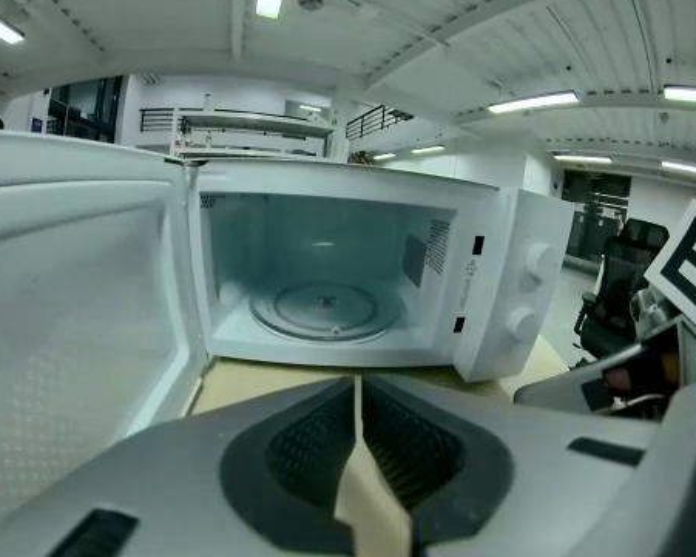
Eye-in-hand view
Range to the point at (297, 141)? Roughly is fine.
301 centimeters.
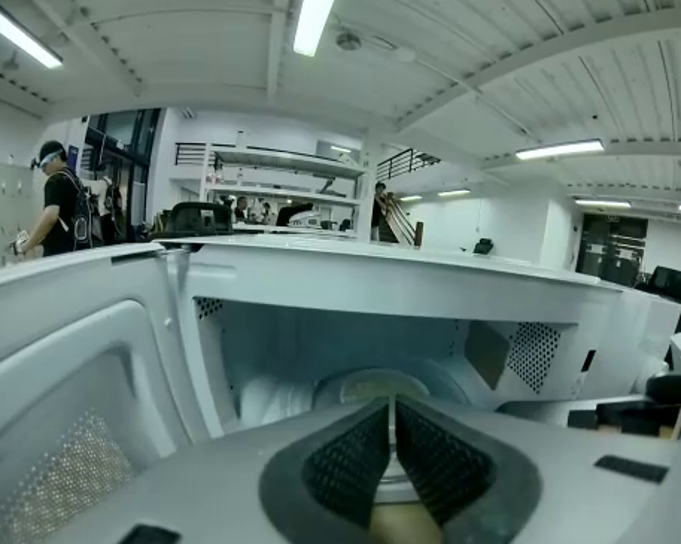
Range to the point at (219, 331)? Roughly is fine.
17 centimeters.
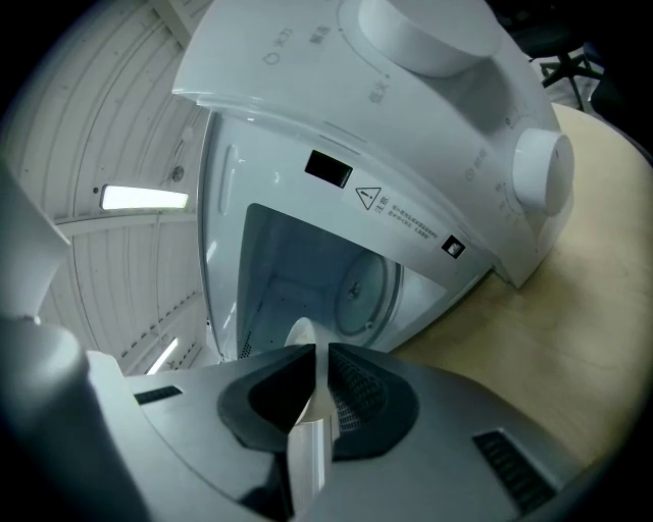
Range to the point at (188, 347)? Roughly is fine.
293 centimeters.
